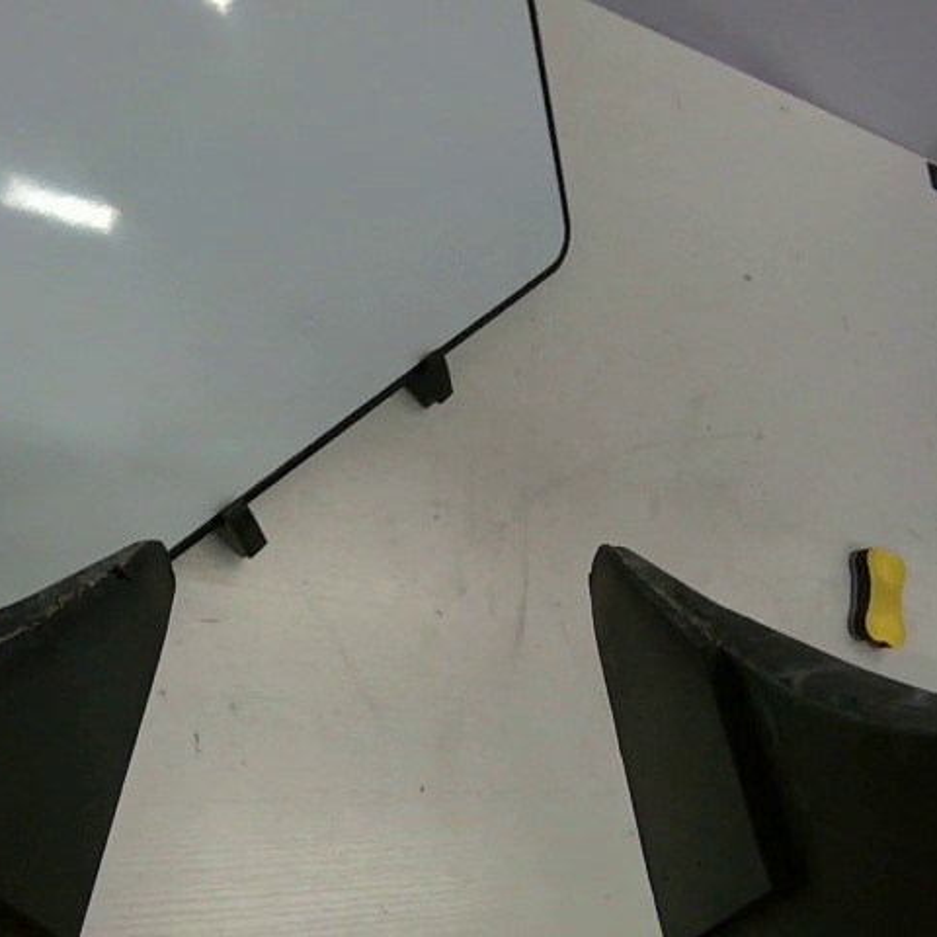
Prompt: Would a gripper entering from the left border of the photo reach the yellow eraser at (877, 619) sooner than one entering from the right border?
a) no
b) yes
Response: a)

Prompt: Which half of the photo should I crop off to remove the part of the whiteboard at (122, 244), left or right?
a) right
b) left
Response: b)

